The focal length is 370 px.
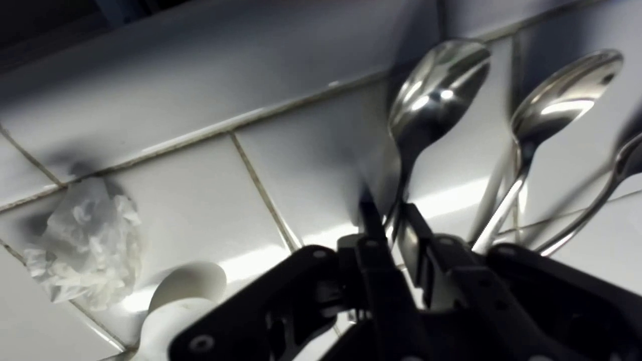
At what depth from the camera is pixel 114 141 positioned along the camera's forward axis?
5.35 inches

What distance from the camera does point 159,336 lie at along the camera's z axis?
195 mm

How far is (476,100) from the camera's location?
147 mm

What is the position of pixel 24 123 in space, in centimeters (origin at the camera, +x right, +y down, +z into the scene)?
(-10.4, -2.1, 12.8)

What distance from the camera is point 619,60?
0.13m

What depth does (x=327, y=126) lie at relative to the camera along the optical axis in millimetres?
145

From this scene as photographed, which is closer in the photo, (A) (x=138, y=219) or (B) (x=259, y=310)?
(B) (x=259, y=310)

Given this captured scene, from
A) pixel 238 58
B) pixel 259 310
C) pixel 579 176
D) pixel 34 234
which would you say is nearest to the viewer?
pixel 259 310

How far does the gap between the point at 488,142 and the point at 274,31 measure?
0.10 metres

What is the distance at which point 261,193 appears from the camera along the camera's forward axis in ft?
0.53

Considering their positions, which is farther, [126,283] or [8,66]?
[126,283]

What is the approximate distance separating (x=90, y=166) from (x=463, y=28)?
0.482ft

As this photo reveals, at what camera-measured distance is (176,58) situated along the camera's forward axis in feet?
0.40

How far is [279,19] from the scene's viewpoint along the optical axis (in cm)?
12.0

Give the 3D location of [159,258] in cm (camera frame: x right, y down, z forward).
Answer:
(-7.7, 3.6, 17.3)

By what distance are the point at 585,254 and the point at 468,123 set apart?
13.0 cm

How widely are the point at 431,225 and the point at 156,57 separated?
0.14 meters

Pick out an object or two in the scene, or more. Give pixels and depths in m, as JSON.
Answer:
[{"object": "crumpled translucent scrap", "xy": [90, 240], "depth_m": 0.133}]
